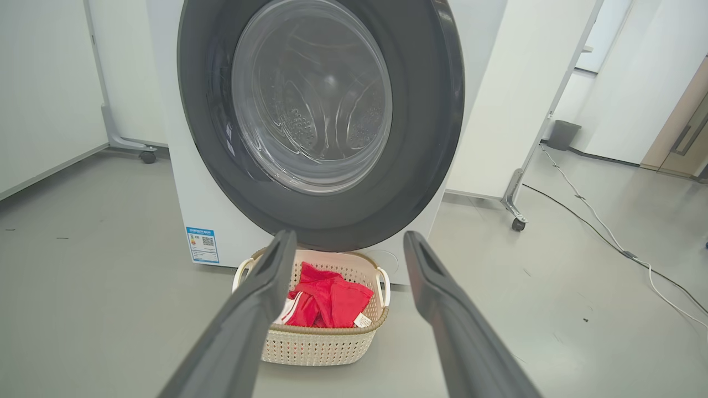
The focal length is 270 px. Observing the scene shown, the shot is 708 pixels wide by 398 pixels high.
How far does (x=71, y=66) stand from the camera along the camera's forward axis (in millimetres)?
815

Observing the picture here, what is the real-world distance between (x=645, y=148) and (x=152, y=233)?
353.7 cm

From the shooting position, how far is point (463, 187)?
108.5 centimetres

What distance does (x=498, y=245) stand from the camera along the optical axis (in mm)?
860

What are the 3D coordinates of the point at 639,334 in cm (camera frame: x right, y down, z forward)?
(70.4, 30.3, 63.1)

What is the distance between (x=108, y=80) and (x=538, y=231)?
1.67 m

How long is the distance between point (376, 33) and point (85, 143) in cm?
117.0

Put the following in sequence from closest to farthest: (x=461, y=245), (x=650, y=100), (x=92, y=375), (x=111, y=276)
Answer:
1. (x=92, y=375)
2. (x=111, y=276)
3. (x=461, y=245)
4. (x=650, y=100)

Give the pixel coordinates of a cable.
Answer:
[600, 235]

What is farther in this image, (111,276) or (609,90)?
(609,90)

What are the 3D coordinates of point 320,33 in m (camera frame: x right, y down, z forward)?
(-0.055, -0.288, 0.431)

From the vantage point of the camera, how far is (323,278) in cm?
55.8

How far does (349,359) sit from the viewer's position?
0.50m

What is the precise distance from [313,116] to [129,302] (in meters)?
0.51

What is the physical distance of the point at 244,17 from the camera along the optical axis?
1.283 ft

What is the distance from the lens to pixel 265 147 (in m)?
0.51

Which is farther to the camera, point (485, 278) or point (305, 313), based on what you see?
point (485, 278)

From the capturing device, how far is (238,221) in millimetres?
590
